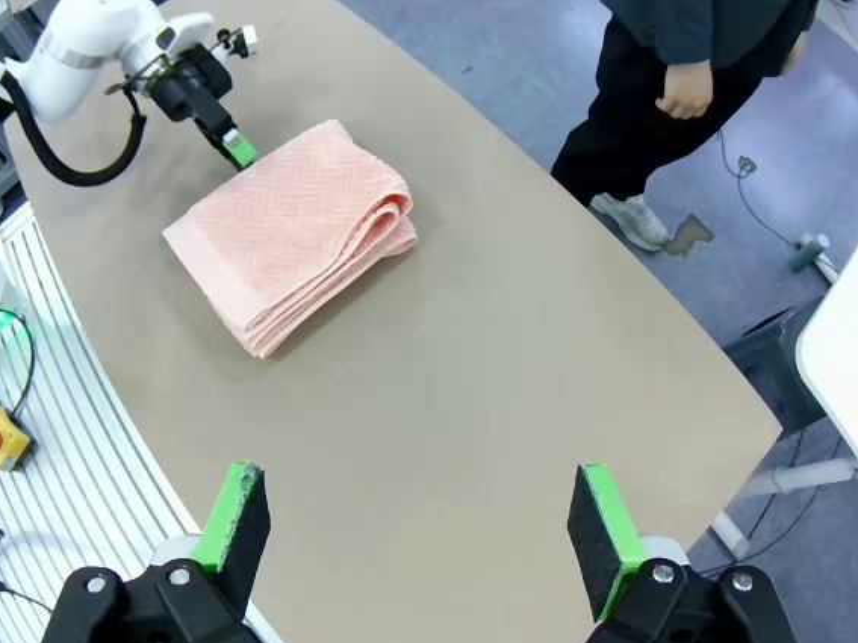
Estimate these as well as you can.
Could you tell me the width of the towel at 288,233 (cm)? 24.6 centimeters.
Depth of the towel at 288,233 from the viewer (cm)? 59.6 centimeters.
